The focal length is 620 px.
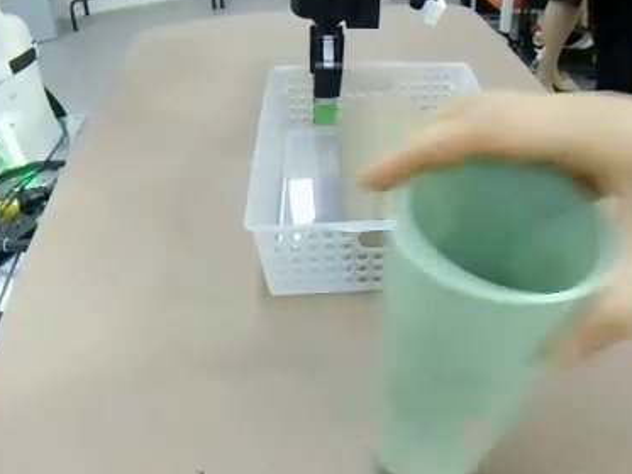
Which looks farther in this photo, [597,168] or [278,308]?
[278,308]

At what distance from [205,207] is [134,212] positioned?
0.07 meters

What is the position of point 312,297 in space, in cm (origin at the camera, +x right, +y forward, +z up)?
(-0.3, 46.9, -4.6)

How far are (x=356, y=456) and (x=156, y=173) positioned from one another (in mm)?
382

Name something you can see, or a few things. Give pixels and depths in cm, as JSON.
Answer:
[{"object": "table", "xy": [146, 354], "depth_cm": 43.4}, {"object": "mint cup", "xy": [471, 322], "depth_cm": 19.9}]

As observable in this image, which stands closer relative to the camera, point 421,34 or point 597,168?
point 597,168

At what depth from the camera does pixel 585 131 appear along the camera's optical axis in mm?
190

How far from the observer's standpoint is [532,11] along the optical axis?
2789 millimetres

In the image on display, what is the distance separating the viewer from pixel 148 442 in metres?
0.38

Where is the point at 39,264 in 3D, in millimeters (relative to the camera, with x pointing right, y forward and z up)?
(-253, 525, -20)

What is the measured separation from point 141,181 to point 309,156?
0.17 metres

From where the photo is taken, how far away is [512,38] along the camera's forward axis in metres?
2.88

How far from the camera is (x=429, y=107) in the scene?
652 millimetres

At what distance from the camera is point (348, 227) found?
1.375 ft

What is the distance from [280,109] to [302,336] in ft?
0.94

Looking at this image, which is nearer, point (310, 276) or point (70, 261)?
point (310, 276)

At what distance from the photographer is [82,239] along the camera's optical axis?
54.8 cm

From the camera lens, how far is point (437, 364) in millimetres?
225
